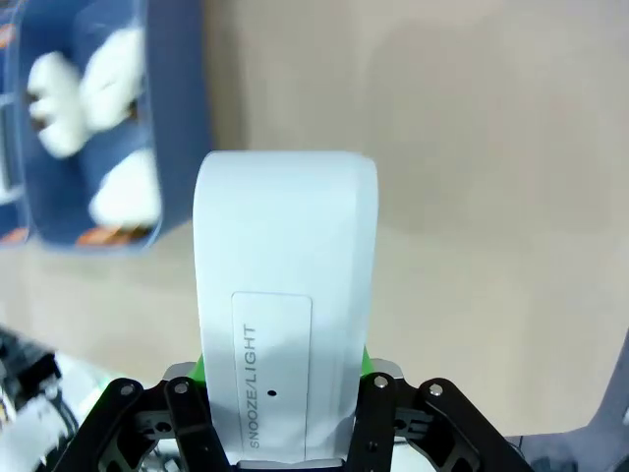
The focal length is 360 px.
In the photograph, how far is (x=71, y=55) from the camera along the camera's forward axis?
1.013ft

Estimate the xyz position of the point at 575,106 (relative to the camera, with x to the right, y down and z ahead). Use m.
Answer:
(0.206, -0.108, 0.213)

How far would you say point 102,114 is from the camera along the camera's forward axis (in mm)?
269

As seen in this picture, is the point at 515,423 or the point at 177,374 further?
the point at 515,423

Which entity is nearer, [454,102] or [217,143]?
[454,102]

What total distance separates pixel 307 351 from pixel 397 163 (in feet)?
0.688

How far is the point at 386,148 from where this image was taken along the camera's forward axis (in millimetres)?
266

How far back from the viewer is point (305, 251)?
8.5 centimetres

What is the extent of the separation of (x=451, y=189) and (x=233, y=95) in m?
0.199

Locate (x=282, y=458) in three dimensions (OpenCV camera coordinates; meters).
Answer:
(-0.010, 0.069, 0.099)

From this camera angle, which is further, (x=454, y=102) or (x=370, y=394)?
(x=454, y=102)

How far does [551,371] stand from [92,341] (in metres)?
0.592

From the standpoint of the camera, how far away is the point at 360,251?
0.085 metres

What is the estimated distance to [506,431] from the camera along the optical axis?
12.05 inches

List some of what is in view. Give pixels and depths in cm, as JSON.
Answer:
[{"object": "digital clock", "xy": [286, 276], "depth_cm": 8.6}]

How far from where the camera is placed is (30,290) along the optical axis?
0.480 metres

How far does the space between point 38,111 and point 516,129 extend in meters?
0.431

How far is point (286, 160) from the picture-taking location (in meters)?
0.087
